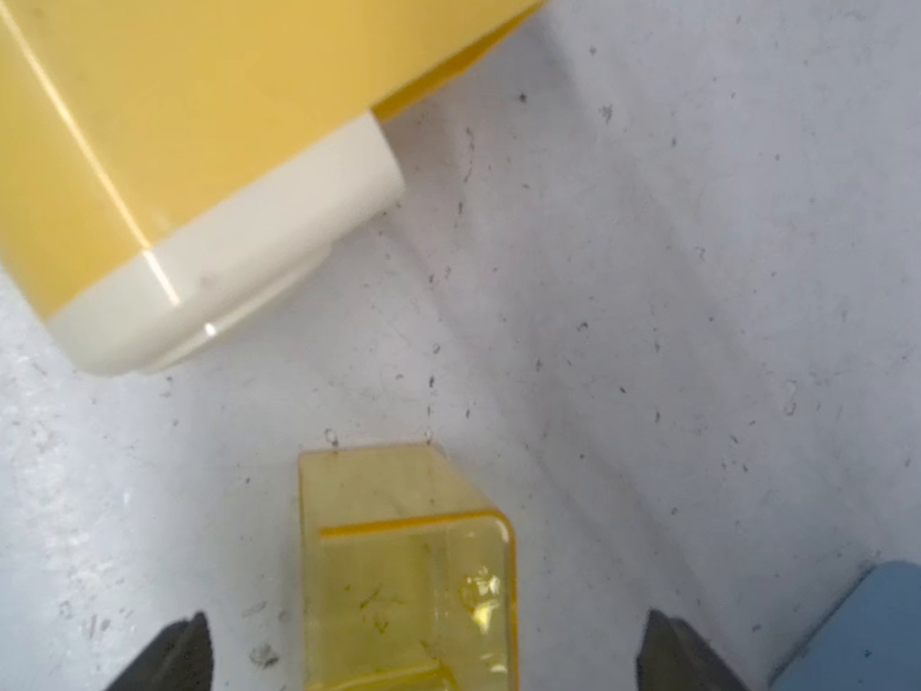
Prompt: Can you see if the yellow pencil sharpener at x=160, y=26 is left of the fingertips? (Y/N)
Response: Y

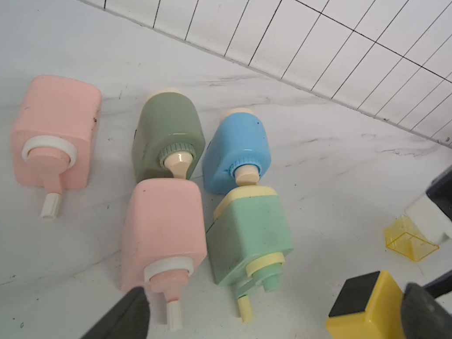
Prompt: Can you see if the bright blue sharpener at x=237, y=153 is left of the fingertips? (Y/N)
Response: Y

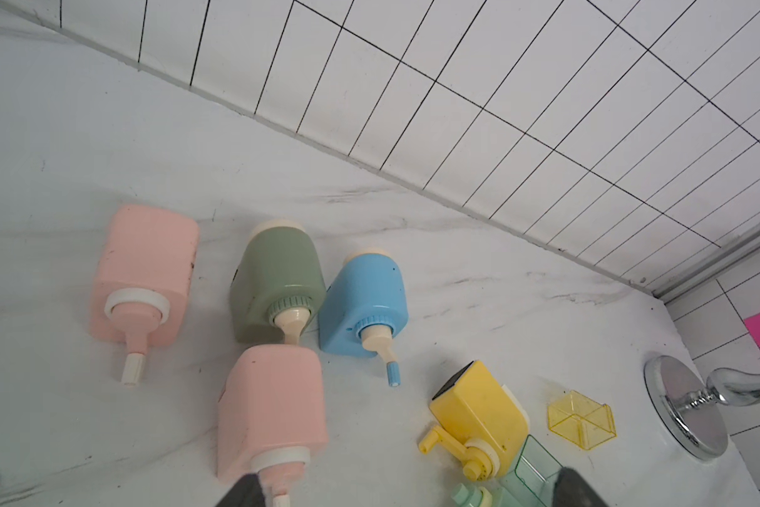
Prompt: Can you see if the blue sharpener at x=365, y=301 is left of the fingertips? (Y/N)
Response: Y

